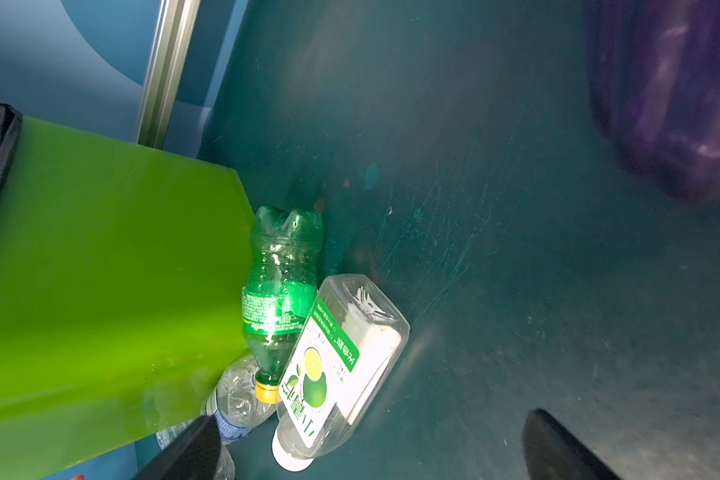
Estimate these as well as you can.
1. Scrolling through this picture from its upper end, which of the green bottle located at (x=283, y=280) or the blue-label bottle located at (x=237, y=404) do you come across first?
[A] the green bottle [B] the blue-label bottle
[A]
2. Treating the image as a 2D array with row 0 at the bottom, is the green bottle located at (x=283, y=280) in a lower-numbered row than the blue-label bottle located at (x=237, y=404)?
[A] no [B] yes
[A]
